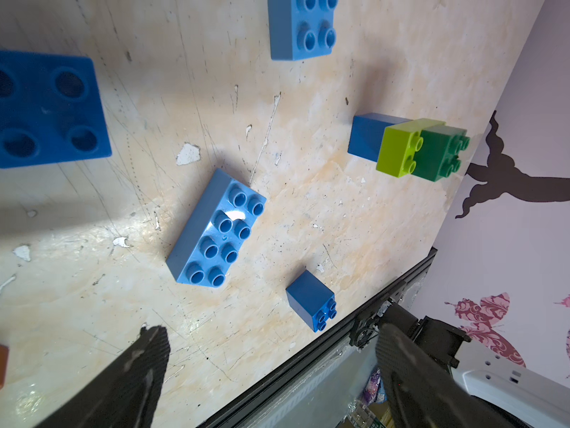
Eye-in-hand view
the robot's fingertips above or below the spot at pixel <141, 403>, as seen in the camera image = above
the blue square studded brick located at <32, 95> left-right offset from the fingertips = left 7.2 cm
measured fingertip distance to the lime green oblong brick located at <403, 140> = 15.0 cm
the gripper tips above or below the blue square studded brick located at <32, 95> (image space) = below
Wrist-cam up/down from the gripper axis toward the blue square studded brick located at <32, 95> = up
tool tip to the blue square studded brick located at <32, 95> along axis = 1.6 cm
